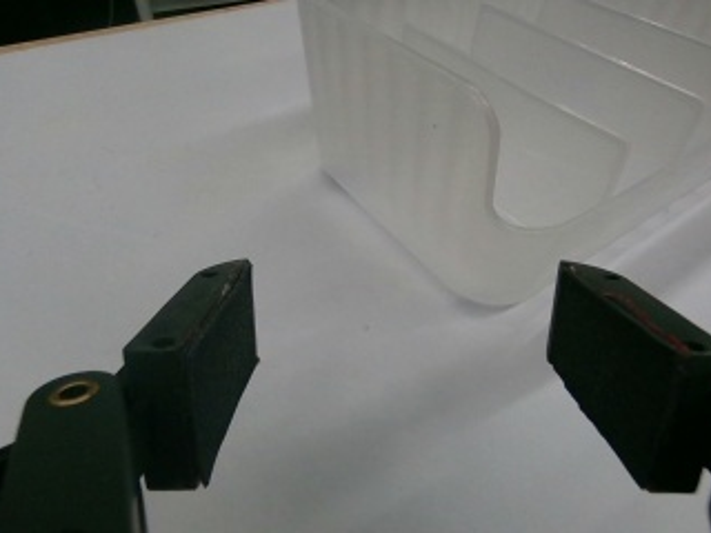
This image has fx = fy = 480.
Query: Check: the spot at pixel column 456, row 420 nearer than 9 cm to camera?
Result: no
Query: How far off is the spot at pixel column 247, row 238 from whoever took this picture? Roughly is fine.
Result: 22 cm from the camera.
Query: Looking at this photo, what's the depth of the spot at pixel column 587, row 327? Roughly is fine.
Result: About 9 cm from the camera.
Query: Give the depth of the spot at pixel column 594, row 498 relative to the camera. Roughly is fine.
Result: 15 cm from the camera.
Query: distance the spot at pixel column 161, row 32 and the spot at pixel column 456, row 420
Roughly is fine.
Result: Best guess: 36 cm.
